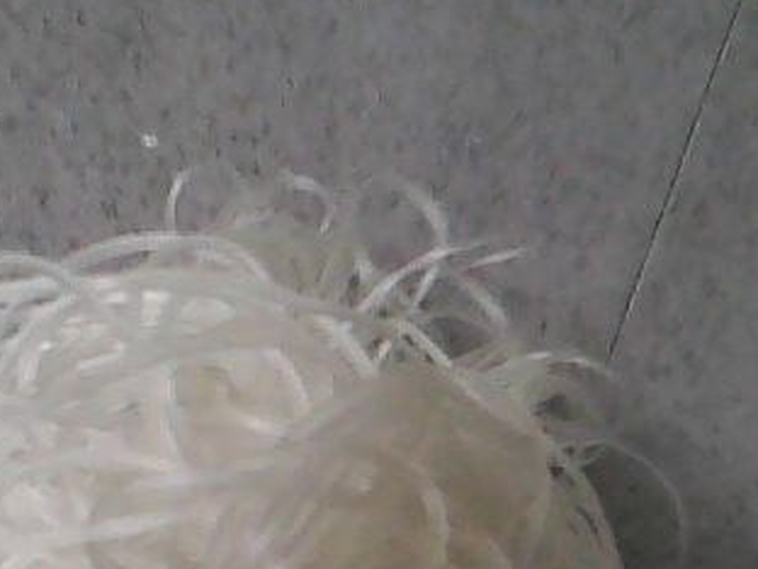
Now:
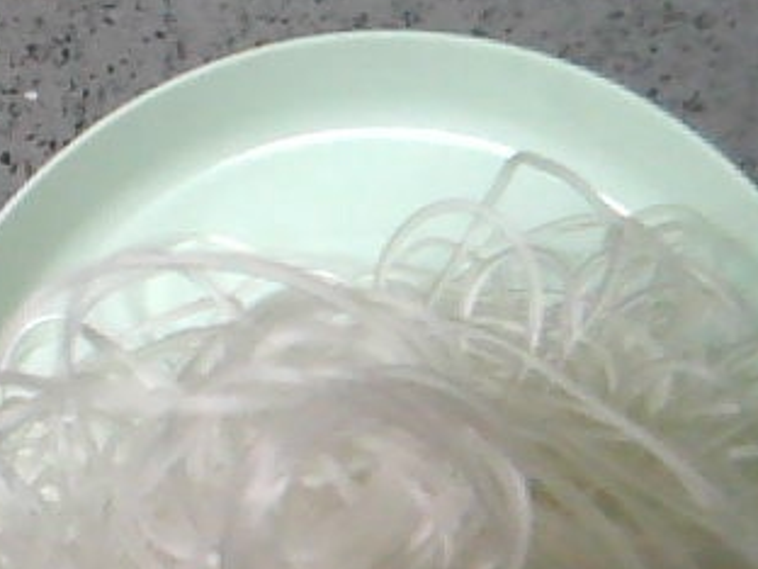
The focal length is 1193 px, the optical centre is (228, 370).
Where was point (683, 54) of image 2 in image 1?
out of view
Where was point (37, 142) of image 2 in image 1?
out of view
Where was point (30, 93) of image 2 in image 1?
out of view
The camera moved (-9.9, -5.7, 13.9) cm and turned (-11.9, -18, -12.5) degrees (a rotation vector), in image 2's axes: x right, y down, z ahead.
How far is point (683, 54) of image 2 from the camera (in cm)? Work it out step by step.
Same point in image 1: out of view, so can't triangulate
Estimated depth ≈ 23.5 cm
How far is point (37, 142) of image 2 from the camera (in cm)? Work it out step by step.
Same point in image 1: out of view, so can't triangulate
Estimated depth ≈ 27.2 cm
